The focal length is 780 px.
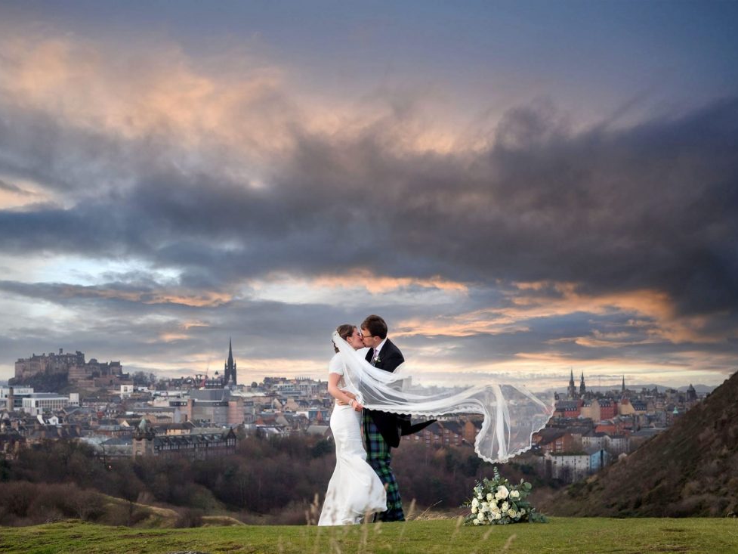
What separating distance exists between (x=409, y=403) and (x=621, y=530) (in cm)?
255

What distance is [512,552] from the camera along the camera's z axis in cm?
643

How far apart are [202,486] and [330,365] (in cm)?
6797

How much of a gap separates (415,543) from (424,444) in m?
63.2

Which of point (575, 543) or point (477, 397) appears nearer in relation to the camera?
point (575, 543)

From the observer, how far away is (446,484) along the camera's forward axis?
190ft

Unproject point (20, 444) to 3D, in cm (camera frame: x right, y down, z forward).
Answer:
(-3538, 1707, 7933)

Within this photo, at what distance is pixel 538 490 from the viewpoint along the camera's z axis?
54820 mm

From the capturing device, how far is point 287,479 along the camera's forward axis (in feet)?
240

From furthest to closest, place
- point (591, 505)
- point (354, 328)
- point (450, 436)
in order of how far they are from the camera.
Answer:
point (450, 436), point (591, 505), point (354, 328)

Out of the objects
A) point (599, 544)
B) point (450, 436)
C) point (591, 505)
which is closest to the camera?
point (599, 544)

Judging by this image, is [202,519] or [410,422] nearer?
[410,422]

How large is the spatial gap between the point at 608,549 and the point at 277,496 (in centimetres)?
6721

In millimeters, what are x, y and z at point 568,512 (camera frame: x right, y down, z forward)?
(8234, 9747, 32392)

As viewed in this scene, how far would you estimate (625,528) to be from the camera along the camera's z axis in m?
8.20

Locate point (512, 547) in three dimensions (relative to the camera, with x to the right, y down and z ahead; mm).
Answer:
(1229, 2319, 6714)

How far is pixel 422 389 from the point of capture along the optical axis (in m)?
9.09

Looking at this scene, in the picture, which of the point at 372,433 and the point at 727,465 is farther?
the point at 727,465

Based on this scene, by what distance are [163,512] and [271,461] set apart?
23732 millimetres

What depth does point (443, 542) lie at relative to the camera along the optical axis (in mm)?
7074

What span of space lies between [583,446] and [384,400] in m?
74.1

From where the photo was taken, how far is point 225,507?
68.9 metres

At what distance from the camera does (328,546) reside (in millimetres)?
6942
